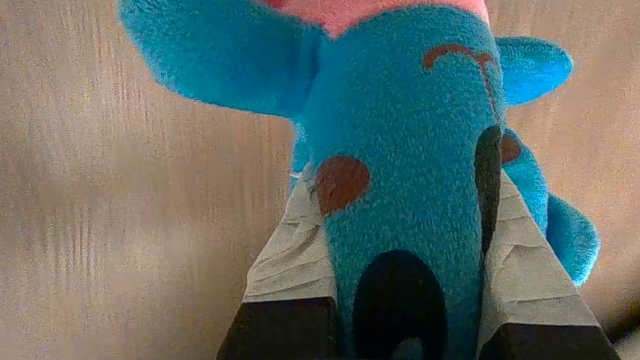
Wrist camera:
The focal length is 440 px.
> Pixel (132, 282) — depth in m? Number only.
0.506
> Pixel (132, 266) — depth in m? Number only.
0.495
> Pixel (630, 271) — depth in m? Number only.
1.067
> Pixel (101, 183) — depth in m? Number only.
0.432
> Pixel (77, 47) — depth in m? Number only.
0.364
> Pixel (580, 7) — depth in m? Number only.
0.508
